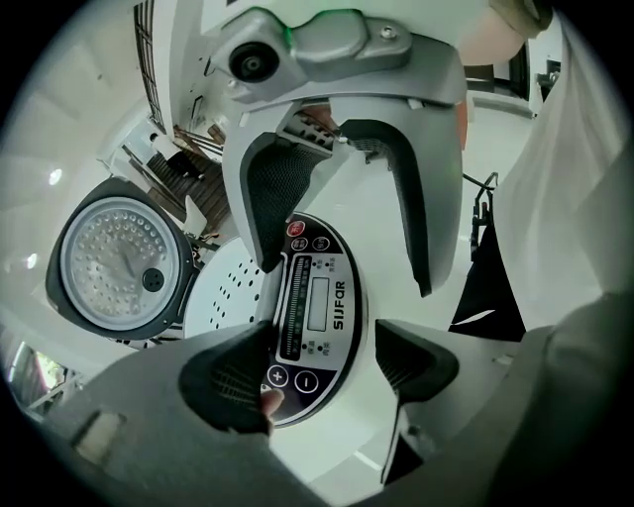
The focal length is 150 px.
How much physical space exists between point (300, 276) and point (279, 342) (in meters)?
0.053

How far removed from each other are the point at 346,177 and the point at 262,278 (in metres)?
1.633

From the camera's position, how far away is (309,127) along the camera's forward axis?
10.1cm

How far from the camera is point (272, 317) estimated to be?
10.6 cm

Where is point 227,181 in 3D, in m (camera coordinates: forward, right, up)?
(0.098, -0.070, 0.052)

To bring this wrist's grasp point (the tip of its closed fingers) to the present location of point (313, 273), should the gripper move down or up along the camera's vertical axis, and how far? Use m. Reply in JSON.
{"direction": "up", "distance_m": 0.033}

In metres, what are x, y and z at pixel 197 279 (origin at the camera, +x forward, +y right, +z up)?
(0.255, -0.251, -0.063)

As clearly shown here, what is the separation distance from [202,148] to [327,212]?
3658 millimetres

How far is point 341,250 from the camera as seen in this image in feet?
0.429

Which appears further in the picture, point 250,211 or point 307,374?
point 250,211

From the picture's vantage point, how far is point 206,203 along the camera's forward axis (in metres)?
2.611

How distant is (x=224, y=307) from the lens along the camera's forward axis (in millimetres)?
243

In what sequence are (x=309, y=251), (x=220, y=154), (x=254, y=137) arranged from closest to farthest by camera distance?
1. (x=254, y=137)
2. (x=309, y=251)
3. (x=220, y=154)

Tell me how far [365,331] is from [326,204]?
4.711 ft

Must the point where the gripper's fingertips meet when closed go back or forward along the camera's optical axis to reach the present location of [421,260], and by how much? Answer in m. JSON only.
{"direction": "back", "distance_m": 0.030}

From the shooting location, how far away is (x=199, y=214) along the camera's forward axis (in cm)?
101.1

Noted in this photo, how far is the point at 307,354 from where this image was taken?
0.090 m

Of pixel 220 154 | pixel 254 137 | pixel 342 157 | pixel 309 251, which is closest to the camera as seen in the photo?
pixel 254 137

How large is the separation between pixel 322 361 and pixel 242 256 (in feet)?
0.841

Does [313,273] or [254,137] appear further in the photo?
[313,273]

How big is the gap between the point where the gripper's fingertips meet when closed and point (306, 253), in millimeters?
59

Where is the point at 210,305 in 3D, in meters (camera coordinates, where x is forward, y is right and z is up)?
(0.260, -0.227, -0.118)

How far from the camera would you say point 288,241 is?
0.478ft

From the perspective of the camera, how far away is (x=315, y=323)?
0.328ft

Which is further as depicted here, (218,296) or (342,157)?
(342,157)

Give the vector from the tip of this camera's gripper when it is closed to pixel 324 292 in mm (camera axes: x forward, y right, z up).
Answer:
(1, -4, 20)

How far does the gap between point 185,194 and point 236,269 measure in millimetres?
3875
